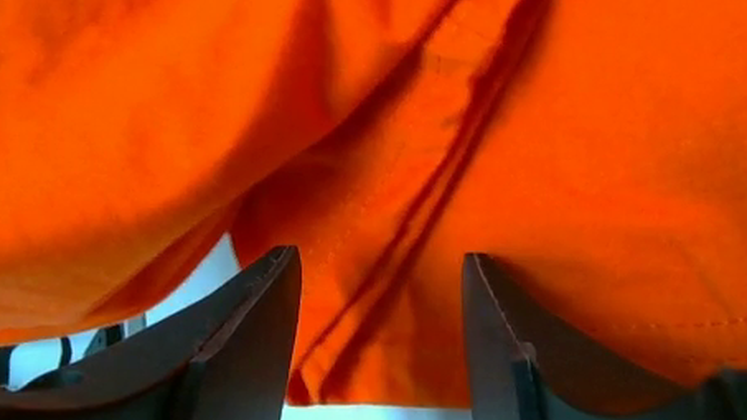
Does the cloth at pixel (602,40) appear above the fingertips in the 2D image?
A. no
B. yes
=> B
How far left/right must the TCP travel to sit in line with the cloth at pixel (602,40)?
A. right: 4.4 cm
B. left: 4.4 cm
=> A
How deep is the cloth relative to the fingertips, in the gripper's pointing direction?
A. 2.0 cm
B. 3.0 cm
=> A
